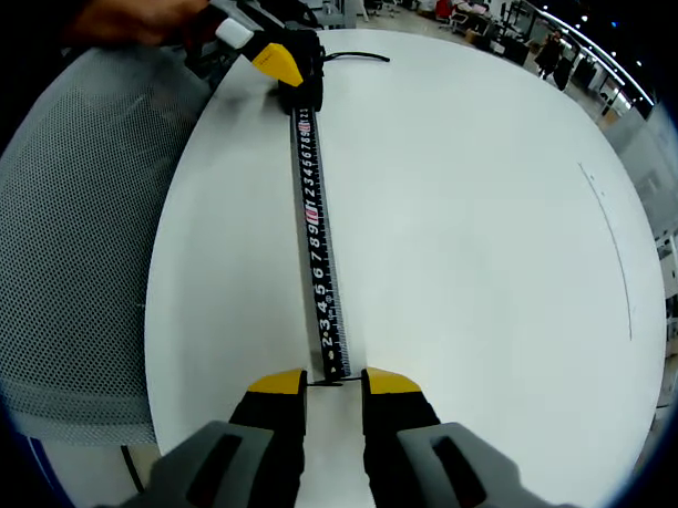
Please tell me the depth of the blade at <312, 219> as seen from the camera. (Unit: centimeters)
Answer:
approximately 16.4 centimeters
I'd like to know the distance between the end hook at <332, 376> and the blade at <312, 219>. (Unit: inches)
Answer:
approximately 4.1 inches
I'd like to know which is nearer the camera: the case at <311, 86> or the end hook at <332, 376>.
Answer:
the end hook
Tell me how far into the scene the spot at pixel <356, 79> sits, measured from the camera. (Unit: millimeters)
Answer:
approximately 245 millimeters
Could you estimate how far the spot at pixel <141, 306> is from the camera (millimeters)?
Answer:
approximately 145 millimeters
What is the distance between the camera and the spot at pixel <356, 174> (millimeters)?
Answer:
approximately 181 millimeters
